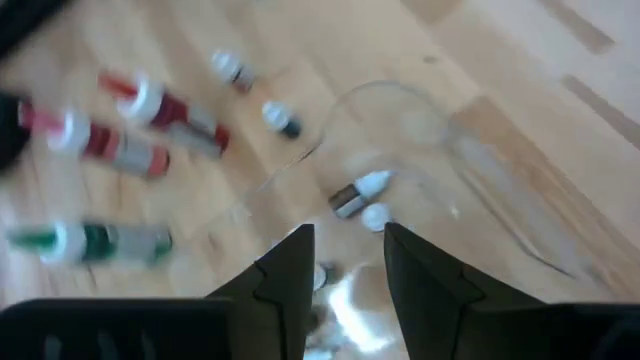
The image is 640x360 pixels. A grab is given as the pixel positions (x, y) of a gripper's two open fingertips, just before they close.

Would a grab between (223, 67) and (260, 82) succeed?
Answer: Yes

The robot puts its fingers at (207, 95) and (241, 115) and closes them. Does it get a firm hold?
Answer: No

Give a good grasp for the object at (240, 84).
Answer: [[227, 93], [249, 60]]

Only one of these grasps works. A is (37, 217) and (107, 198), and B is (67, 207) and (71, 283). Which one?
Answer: B

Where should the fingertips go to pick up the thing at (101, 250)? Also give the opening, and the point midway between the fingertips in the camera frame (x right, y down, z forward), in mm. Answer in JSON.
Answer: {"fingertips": [[74, 290], [75, 197]], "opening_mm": 65, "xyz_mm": [-173, 41, 224]}

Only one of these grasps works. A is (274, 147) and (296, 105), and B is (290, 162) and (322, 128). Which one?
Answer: A

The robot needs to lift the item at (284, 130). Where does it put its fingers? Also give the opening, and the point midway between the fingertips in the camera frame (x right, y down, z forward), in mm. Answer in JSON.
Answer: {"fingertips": [[271, 142], [303, 110]], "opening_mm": 39, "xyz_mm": [-30, -49, 278]}

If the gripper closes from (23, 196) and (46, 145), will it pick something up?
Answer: No

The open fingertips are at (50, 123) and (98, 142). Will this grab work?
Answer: Yes

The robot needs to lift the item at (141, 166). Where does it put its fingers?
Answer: [[50, 179], [98, 91]]

